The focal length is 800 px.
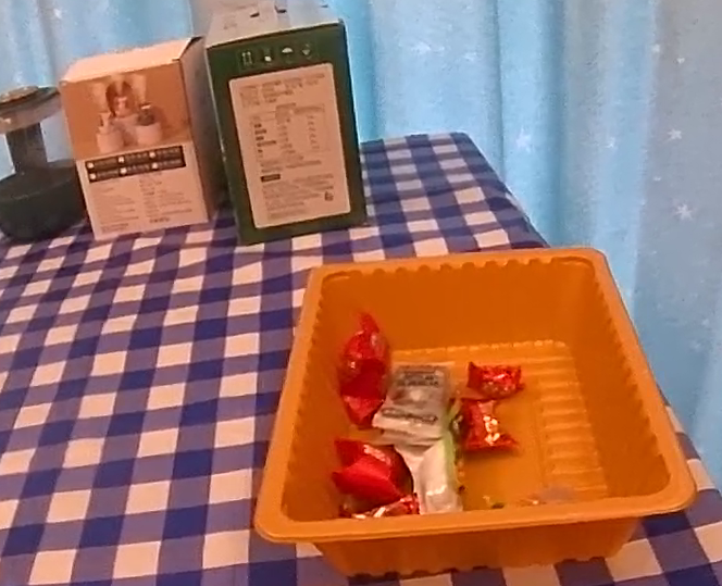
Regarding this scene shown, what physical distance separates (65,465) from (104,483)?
0.041 metres

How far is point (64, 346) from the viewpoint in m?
0.676

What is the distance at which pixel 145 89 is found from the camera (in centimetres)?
79.8

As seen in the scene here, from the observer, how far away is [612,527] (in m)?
0.385

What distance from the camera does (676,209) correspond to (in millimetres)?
1050

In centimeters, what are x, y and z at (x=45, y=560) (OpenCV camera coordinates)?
(-20.0, 16.0, 46.1)

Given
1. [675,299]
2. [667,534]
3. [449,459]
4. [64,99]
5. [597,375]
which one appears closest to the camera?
[667,534]

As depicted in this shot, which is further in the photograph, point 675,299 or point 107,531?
point 675,299

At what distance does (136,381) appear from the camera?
2.028 feet

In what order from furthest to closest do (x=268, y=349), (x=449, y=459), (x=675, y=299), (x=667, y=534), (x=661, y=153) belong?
1. (x=675, y=299)
2. (x=661, y=153)
3. (x=268, y=349)
4. (x=449, y=459)
5. (x=667, y=534)

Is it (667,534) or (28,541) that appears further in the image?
(28,541)

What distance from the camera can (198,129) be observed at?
0.844 metres

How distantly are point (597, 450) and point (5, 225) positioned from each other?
0.714 m

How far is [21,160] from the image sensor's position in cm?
88.9

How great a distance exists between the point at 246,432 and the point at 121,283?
11.03 inches

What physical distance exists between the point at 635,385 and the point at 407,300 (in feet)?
0.669

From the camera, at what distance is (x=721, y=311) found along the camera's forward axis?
3.541 feet

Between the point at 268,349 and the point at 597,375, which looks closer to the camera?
the point at 597,375

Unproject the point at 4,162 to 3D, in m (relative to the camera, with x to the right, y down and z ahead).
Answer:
(-0.416, -0.164, 0.887)

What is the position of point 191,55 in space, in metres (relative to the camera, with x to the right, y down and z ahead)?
(-0.178, -0.253, 0.825)

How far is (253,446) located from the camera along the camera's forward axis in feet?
1.758

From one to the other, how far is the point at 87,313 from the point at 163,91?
0.241 m

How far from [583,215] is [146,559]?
0.823m
